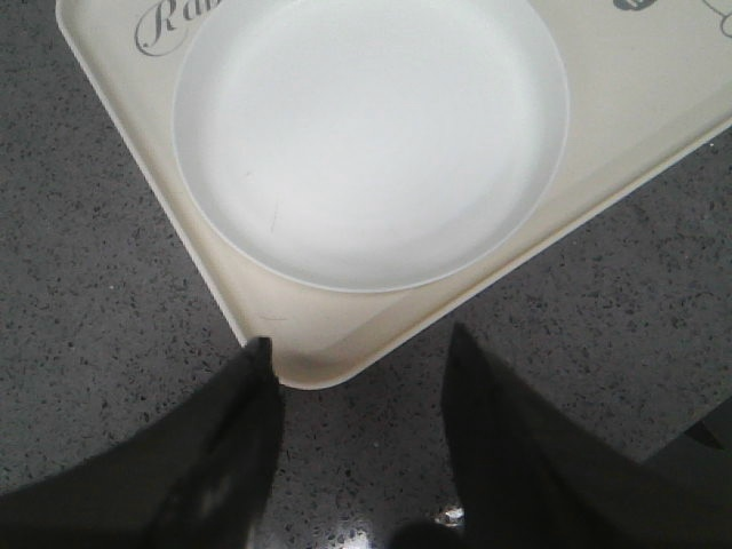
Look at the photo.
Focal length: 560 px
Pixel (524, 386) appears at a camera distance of 96 mm.
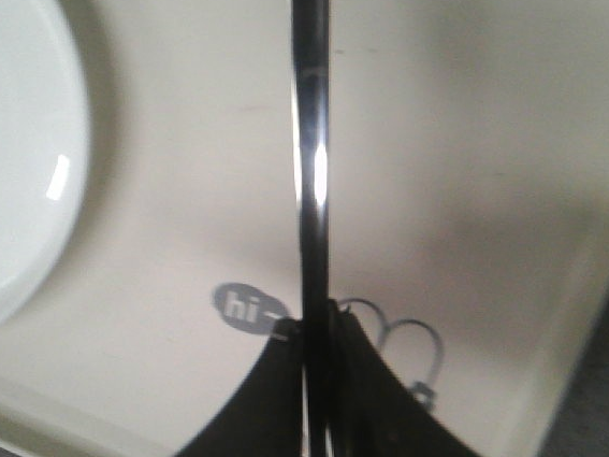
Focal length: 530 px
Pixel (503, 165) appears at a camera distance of 192 mm.
